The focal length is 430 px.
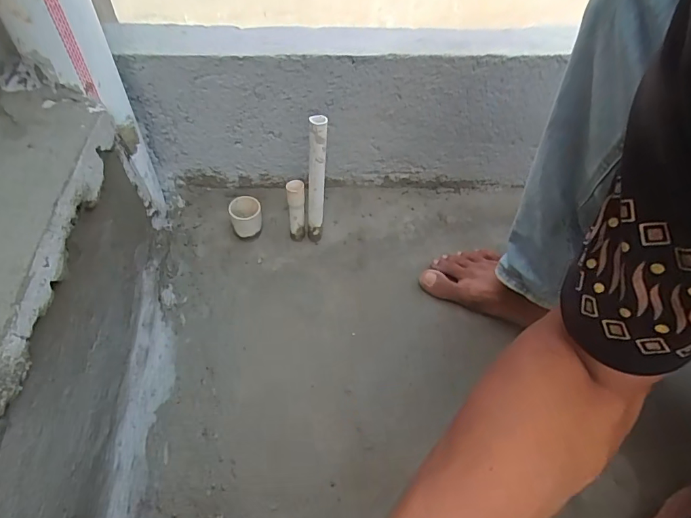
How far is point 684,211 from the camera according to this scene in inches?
8.71

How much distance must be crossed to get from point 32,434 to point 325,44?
60.1 centimetres

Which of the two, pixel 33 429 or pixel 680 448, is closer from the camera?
pixel 33 429

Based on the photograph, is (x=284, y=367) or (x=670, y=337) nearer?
(x=670, y=337)

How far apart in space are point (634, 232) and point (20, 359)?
0.415 m

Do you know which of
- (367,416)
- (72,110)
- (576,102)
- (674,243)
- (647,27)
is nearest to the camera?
(674,243)

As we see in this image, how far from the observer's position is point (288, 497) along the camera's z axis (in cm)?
47.1

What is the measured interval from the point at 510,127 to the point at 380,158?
19.3 centimetres

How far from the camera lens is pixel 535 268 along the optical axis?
510mm

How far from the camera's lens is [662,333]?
0.836 feet

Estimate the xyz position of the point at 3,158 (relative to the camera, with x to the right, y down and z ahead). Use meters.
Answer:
(-0.325, -0.095, 0.379)

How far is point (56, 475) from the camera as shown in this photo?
1.159 feet

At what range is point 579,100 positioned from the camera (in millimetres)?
386

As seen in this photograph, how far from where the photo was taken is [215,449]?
48.7 cm

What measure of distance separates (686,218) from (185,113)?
0.563 m

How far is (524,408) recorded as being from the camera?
0.994ft

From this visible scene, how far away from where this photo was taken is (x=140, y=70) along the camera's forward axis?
1.727 ft

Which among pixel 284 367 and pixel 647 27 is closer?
pixel 647 27

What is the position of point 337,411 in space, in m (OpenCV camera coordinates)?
(-0.011, 0.188, 0.531)

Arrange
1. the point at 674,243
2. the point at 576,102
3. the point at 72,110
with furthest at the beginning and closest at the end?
the point at 72,110, the point at 576,102, the point at 674,243

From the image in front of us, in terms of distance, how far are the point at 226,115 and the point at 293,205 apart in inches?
6.22

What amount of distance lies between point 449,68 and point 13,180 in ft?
1.683

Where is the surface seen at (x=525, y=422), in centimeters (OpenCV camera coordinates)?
(11.9, 10.9, 29.9)
